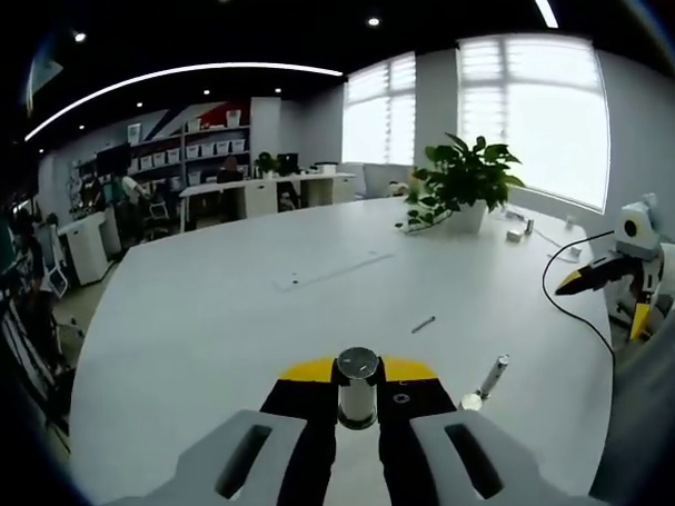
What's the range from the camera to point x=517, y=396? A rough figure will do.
18 centimetres
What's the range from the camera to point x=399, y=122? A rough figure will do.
288 centimetres
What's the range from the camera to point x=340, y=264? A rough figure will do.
53 centimetres
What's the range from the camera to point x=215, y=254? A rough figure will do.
59 centimetres
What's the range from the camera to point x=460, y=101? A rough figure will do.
198 centimetres
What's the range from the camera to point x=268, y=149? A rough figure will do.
474 centimetres
